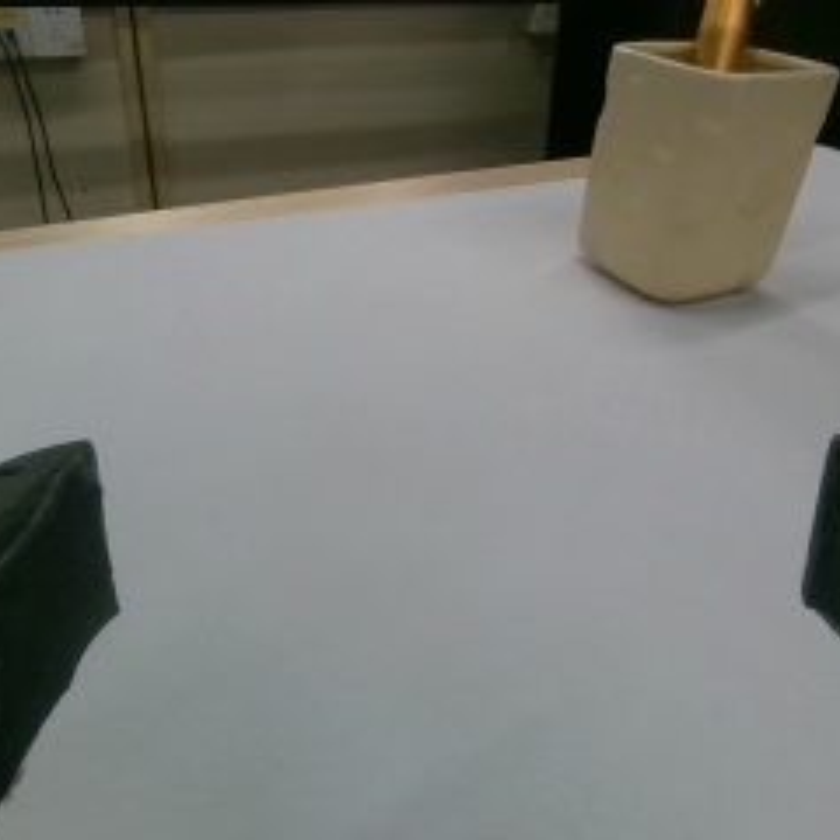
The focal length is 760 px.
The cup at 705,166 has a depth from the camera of 335 mm.
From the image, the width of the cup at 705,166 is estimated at 98 mm.
